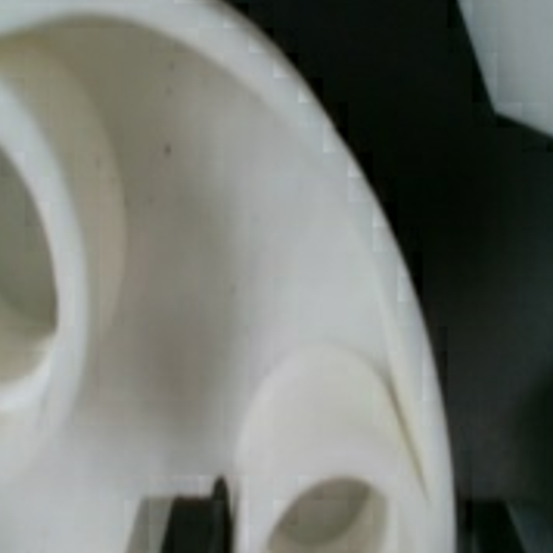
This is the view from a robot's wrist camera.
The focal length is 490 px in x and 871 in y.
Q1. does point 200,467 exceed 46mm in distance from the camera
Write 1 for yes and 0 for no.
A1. 1

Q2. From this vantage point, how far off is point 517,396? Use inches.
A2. approximately 4.0in

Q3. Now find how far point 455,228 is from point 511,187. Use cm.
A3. approximately 1.2cm

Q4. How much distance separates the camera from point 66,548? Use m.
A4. approximately 0.088m

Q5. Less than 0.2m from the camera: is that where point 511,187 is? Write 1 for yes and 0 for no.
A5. 1

